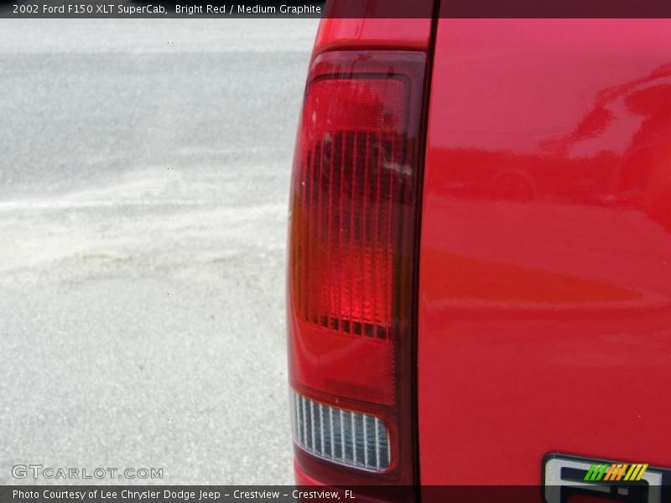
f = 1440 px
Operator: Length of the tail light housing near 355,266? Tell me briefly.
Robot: Around 0.42 meters long.
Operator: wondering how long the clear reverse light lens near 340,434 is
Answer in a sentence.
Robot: My estimate is 0.11 meters.
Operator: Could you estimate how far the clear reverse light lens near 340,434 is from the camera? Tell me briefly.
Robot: Approximately 1.46 meters.
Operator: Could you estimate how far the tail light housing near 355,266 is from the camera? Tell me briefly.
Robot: 1.39 meters or so.
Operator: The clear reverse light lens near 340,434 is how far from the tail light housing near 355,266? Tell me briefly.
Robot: Approximately 0.18 meters.
